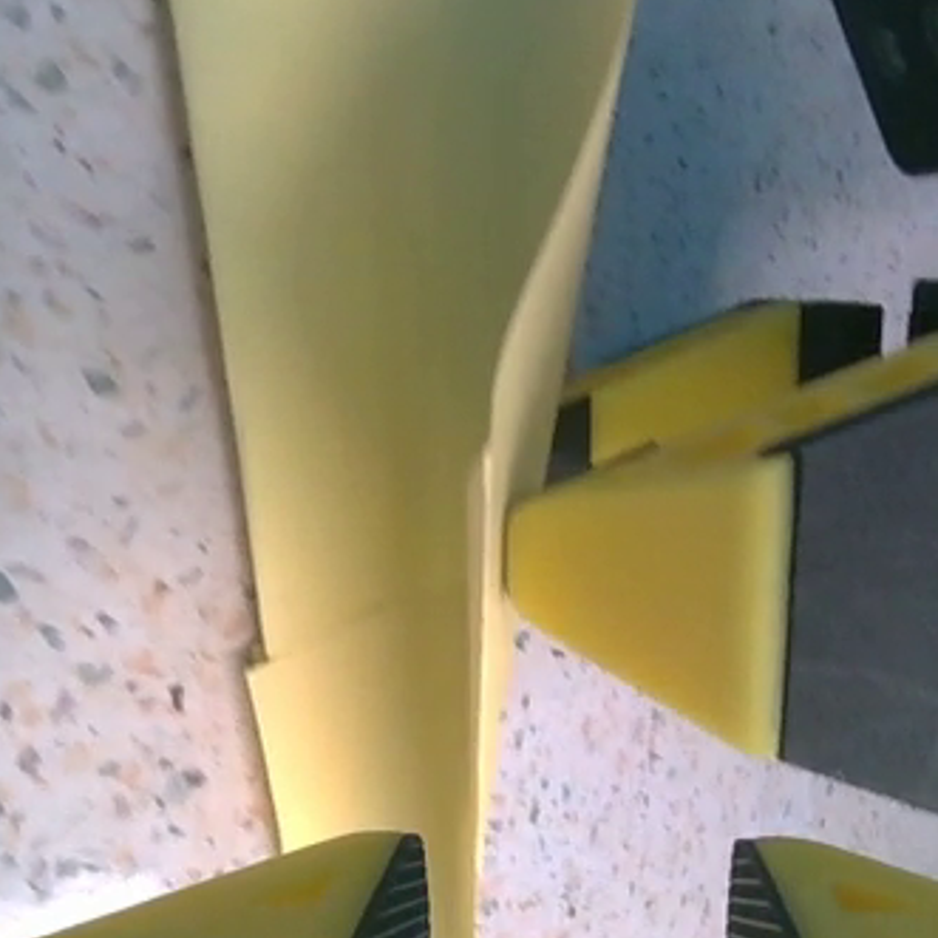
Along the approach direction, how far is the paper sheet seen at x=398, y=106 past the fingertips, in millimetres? 108mm ahead.
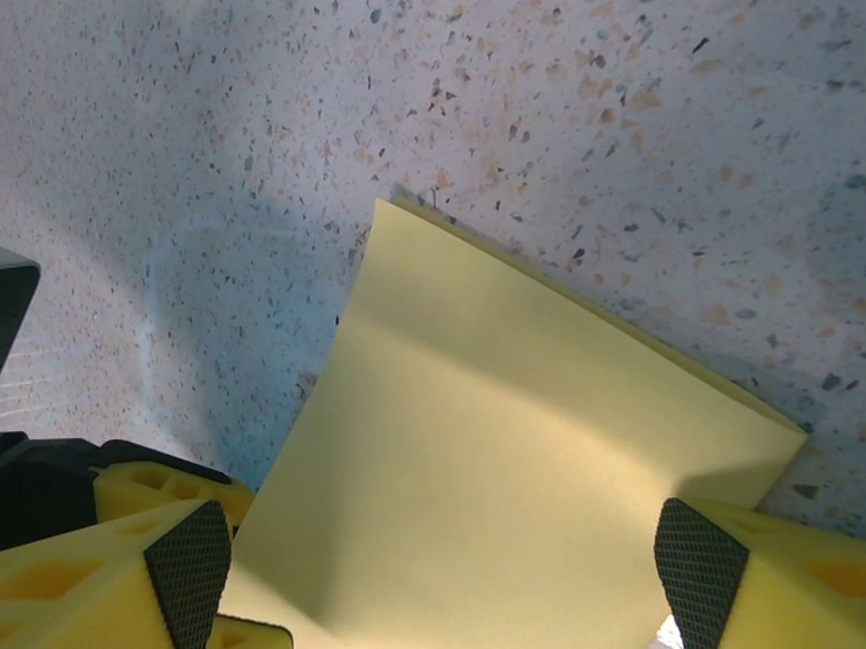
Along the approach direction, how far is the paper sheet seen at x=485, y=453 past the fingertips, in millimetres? 24mm ahead.
